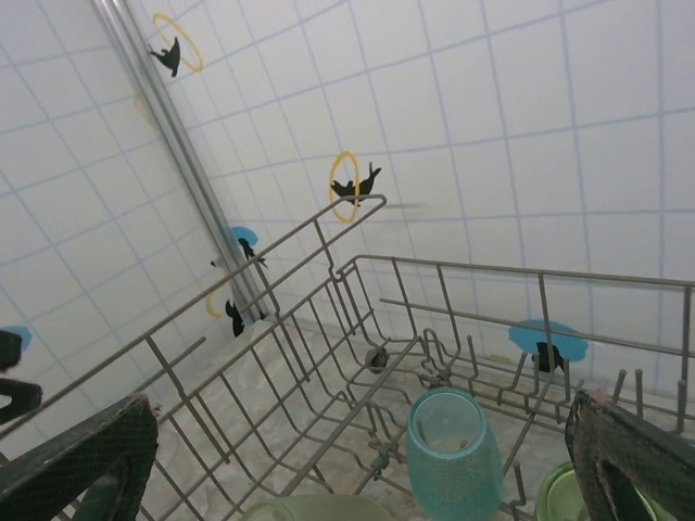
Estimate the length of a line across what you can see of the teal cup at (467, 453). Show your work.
Real span ~ 6.8 cm
Edges: (406, 453), (500, 453)
Span in the image = 500 - 406 = 94 px
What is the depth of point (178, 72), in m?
0.66
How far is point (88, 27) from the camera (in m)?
0.64
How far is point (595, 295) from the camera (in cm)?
44.0
